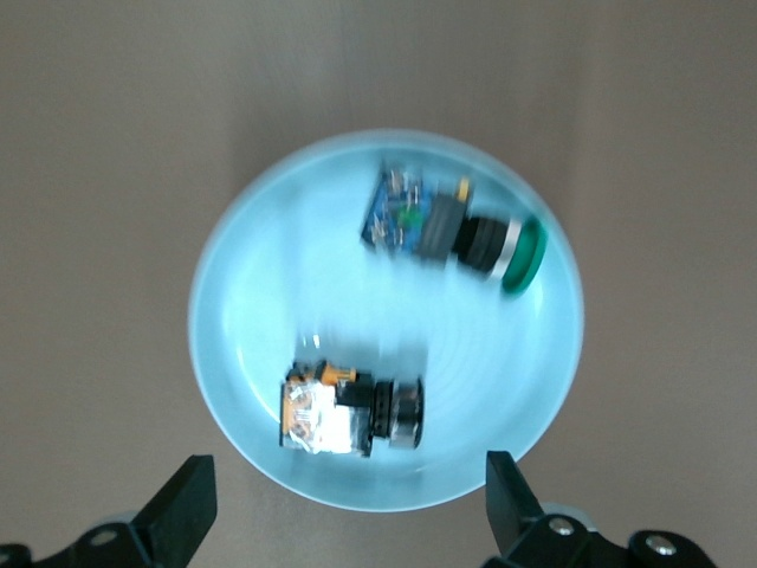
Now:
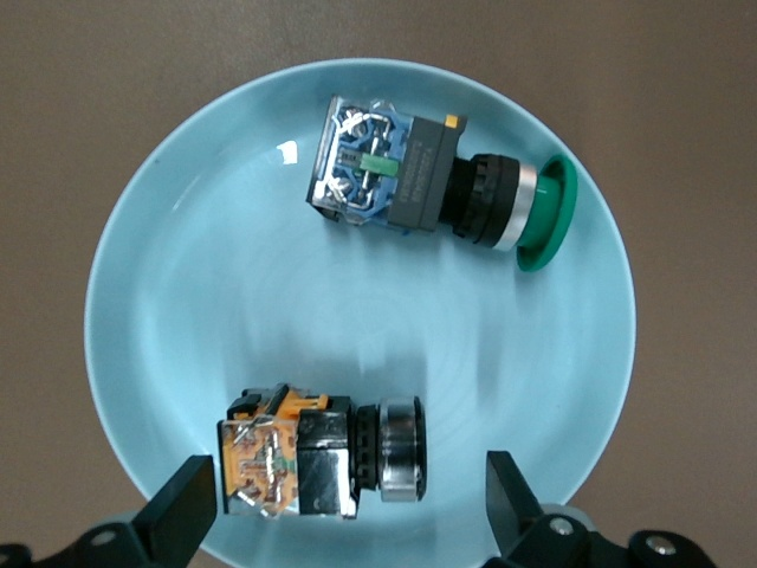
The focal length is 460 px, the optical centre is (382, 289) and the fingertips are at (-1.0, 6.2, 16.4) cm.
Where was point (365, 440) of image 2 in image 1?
[382, 404]
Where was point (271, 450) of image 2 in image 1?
[314, 405]
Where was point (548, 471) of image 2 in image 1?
[510, 435]
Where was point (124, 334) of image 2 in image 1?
[214, 318]
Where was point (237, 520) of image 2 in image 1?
[282, 453]
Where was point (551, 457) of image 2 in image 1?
[513, 424]
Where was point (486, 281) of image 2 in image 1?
[477, 300]
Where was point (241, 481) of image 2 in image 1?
[293, 424]
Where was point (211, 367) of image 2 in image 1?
[271, 342]
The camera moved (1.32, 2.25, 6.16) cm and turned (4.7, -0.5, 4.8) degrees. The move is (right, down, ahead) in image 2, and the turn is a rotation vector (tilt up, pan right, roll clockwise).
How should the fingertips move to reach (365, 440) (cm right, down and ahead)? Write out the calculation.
Match in image 1: (382, 404)
Lens distortion: small
Corrected for the turn = (382, 404) rotated by (-4.7, 0.5, -4.8) degrees = (398, 444)
Disparity in x = 398 - 365 = 33 px
Pixels from centre = 398 - 382 = 16 px
Depth = (focal length * move right - pixels from centre * move ahead) / disparity = (460 * 1.32 - 16 * 6.16) / 33 = (607.2 - 98.56) / 33 = 508.64 / 33 = 15.4 cm
Right of the camera = (x - centre x) * depth / focal length = (365 - 382) * 15.4 / 460 = -0.6 cm
Down from the camera = (y - centre y) * depth / focal length = (440 - 289) * 15.4 / 460 = 5.1 cm
Offset = (right, down, depth) - fingertips = (-0.6, 5.1, 15.4) - (-1.0, 6.2, 16.4) = (0.4, -1.1, -1.0) cm
Would the fingertips close on that exact spot? maybe
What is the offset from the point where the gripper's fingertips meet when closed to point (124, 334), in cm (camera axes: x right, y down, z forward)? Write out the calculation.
Match in image 1: (214, 318)
Lens distortion: small
Corrected for the turn = (214, 318) rotated by (-4.7, 0.5, -4.8) degrees = (222, 370)
Disparity in x = 222 - 124 = 98 px
Pixels from centre = 222 - 382 = -160 px
Depth = (focal length * move right - pixels from centre * move ahead) / disparity = (460 * 1.32 - (-160) * 6.16) / 98 = (607.2 - (-985.6)) / 98 = 1592.8 / 98 = 16.3 cm
Right of the camera = (x - centre x) * depth / focal length = (124 - 382) * 16.3 / 460 = -9.1 cm
Down from the camera = (y - centre y) * depth / focal length = (334 - 289) * 16.3 / 460 = 1.6 cm
Offset = (right, down, depth) - fingertips = (-9.1, 1.6, 16.3) - (-1.0, 6.2, 16.4) = (-8.1, -4.6, -0.1) cm
Would the fingertips close on that exact spot? no
